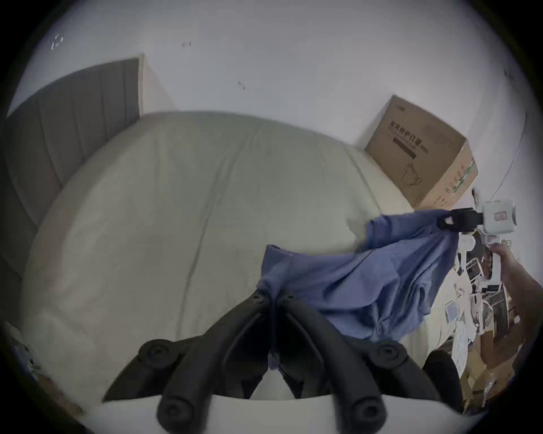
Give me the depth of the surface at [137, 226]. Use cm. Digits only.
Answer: 23.2
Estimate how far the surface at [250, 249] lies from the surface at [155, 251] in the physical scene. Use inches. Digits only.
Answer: 6.5
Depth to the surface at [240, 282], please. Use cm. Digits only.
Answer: 23.1
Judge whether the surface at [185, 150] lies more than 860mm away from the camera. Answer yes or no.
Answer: No
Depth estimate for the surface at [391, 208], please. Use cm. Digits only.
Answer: 52.2
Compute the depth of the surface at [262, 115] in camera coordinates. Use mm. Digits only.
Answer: 787
